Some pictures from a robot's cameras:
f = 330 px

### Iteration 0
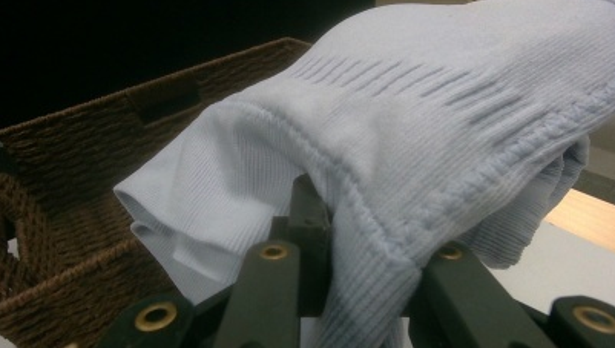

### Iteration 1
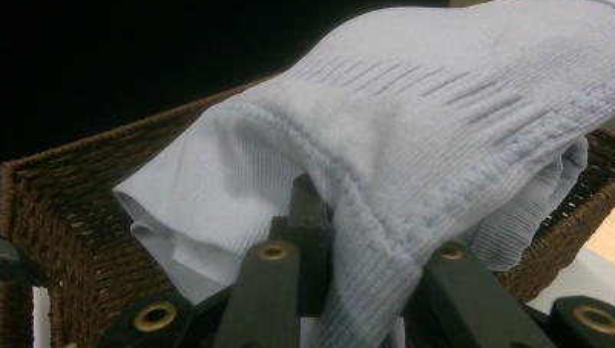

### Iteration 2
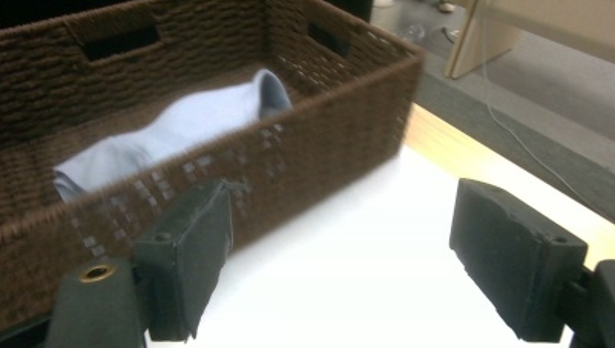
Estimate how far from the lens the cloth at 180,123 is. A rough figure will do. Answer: around 0.30m
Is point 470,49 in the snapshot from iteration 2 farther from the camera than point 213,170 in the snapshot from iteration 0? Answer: yes
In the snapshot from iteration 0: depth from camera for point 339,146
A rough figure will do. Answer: around 0.09m
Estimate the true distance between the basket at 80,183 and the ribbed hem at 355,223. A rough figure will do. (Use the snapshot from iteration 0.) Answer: around 0.43m
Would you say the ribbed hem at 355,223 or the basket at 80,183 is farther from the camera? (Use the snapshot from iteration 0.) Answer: the basket
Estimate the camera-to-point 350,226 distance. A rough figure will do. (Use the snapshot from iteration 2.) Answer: around 0.31m
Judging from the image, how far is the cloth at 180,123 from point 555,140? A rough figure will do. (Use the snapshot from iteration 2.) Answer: around 1.63m
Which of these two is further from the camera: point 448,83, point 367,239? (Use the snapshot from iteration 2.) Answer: point 448,83
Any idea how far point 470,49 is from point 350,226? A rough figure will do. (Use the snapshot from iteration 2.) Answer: around 1.60m
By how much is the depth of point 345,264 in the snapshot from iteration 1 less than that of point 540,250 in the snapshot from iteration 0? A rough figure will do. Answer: 0.22m
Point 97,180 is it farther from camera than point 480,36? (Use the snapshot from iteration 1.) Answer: yes
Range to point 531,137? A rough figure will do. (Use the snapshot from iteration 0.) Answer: around 0.08m
